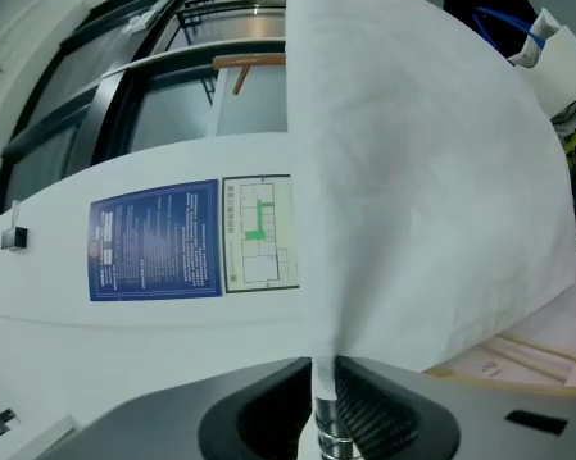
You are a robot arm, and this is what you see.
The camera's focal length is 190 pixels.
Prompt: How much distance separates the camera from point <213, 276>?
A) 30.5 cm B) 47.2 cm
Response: B)

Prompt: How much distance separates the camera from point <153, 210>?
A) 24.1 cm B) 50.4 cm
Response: B)

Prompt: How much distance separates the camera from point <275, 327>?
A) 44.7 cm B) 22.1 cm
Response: A)

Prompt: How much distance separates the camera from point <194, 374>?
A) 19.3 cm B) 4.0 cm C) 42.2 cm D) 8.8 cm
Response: C)

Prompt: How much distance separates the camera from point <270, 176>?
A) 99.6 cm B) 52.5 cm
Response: B)

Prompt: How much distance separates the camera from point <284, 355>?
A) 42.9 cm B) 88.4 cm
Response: A)

